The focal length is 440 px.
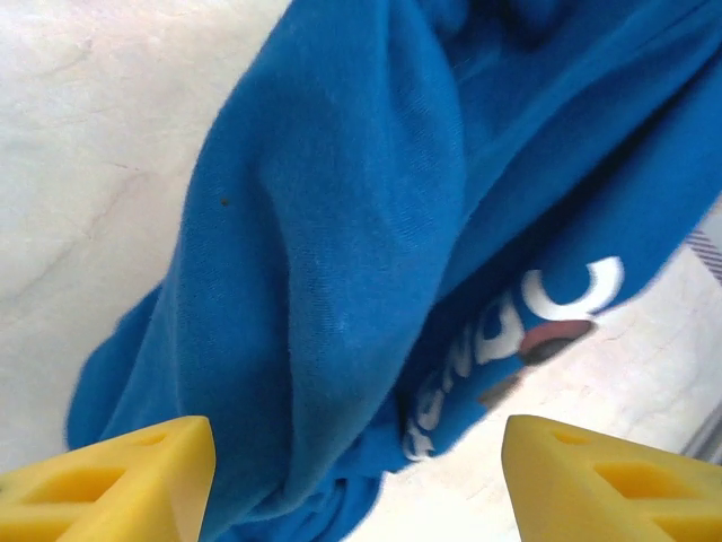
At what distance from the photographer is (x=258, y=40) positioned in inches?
18.34

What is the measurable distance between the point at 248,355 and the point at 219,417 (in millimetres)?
20

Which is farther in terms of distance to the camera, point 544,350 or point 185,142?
point 185,142

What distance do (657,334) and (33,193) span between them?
595mm

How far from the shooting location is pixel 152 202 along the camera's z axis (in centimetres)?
34.5

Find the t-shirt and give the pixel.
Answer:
(340, 226)

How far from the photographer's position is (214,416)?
114mm

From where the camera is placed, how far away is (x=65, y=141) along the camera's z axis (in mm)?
342

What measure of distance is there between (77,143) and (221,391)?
0.325 meters

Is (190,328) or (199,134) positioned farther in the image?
(199,134)

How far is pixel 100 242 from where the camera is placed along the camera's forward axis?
1.045 ft

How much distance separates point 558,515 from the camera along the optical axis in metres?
0.071

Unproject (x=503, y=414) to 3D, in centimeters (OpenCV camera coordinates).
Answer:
(12.4, 11.9, 36.8)

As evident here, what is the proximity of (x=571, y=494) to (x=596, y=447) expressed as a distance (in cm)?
1.2

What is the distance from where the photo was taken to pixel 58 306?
29.1cm

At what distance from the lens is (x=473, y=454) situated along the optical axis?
1.124ft

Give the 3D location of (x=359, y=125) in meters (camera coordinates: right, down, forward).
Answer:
(0.001, -0.027, 0.081)

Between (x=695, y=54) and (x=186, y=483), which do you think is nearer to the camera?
(x=186, y=483)
